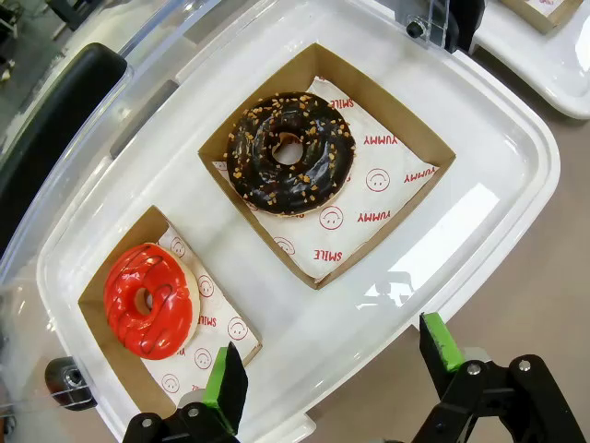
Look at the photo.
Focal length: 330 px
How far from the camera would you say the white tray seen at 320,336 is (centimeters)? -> 23.0 cm.
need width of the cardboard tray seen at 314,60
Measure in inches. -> 5.7 in.
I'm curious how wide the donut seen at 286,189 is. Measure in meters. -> 0.091 m.
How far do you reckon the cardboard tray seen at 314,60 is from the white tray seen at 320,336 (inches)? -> 8.4 in.
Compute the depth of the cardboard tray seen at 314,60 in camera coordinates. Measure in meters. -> 0.247 m.
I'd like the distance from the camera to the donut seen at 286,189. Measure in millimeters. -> 224 mm.
